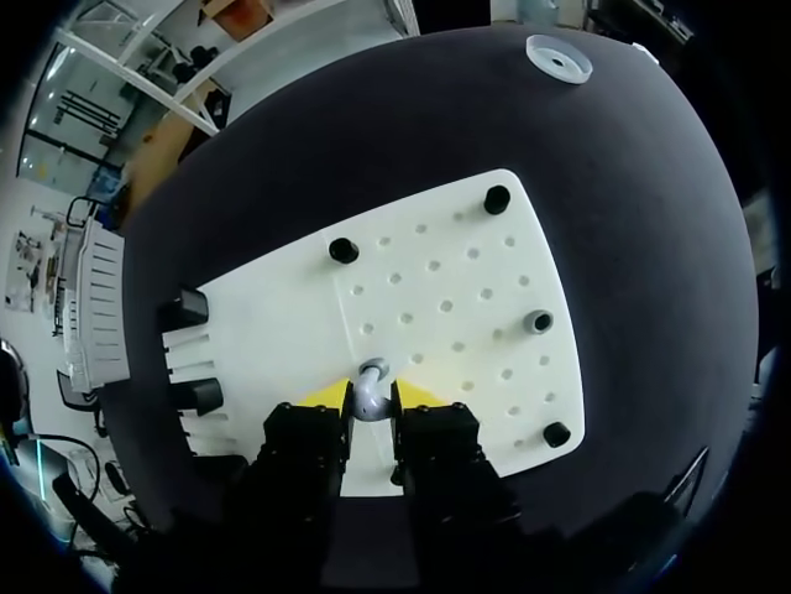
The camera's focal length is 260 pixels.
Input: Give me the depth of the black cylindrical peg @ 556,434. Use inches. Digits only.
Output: 3.6
